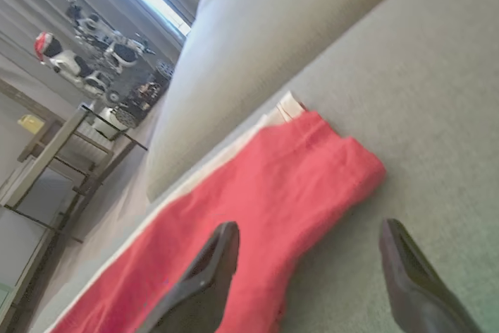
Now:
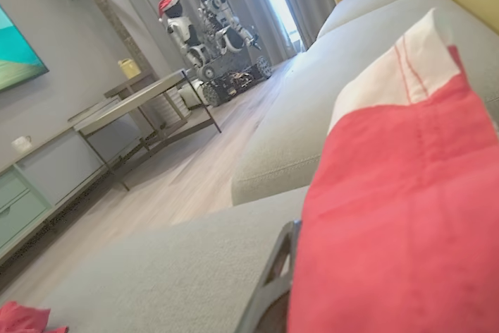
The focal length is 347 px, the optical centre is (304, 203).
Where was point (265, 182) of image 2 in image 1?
[172, 178]
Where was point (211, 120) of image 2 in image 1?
[133, 142]
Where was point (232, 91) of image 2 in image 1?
[144, 106]
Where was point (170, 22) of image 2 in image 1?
[53, 61]
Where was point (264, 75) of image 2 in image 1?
[169, 78]
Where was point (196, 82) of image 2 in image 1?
[106, 111]
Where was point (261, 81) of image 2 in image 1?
[168, 85]
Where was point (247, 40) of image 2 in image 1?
[138, 49]
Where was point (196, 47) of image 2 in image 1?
[91, 76]
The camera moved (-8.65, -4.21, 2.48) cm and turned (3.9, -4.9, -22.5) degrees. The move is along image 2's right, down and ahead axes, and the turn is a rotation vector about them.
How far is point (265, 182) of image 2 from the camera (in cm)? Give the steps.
In image 1: (172, 178)
Lens distortion: small
With the camera's turn undone = (172, 178) rotated by (-3.9, 4.9, 22.5) degrees = (219, 160)
Parallax in x = 219 − 265 = -46 px
Pixels from centre = 219 − 304 = -85 px
Depth = (focal length × move right − pixels from centre × move ahead) ÷ parallax = (347 × (-8.65) − (-85) × 2.48) ÷ (-46) = (-3001.55 − (-210.8)) ÷ (-46) = -2790.75 ÷ (-46) = 60.7 cm
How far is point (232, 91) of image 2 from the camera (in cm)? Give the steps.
In image 1: (144, 106)
Lens distortion: small
With the camera's turn undone = (144, 106) rotated by (-3.9, 4.9, 22.5) degrees = (223, 88)
Parallax in x = 223 − 232 = -9 px, too small to triangulate
Estimated depth ≈ 324.5 cm
